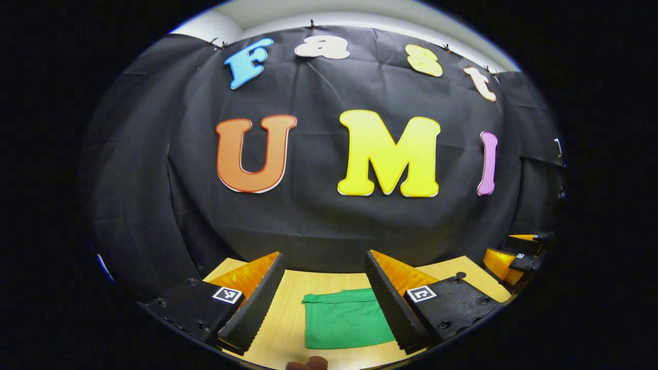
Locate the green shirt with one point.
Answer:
[344,318]

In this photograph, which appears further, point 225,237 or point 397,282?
point 225,237

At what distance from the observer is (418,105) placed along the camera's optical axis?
446mm

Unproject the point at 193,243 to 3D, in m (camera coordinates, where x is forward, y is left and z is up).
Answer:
(0.501, 0.589, -0.279)

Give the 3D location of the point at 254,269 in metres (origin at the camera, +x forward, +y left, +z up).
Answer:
(0.094, 0.051, -0.065)

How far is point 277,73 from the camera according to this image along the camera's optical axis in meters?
0.458

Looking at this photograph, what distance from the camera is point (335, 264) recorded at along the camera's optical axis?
525mm

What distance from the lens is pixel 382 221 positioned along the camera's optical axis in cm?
49.2

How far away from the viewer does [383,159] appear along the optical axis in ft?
1.551

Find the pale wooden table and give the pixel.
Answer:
(288, 318)

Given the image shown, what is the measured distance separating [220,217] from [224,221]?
2.4 cm

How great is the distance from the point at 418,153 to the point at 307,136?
14.22 inches

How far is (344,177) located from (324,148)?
0.381 ft

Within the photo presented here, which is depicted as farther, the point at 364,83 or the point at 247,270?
the point at 364,83

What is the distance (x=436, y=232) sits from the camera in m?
0.500

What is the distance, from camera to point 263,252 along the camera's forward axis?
1.712 ft

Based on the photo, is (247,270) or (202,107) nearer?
(247,270)

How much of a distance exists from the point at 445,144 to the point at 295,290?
0.762 m

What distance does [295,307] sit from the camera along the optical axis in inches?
13.46

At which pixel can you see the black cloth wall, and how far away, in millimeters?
[318,226], 504 millimeters
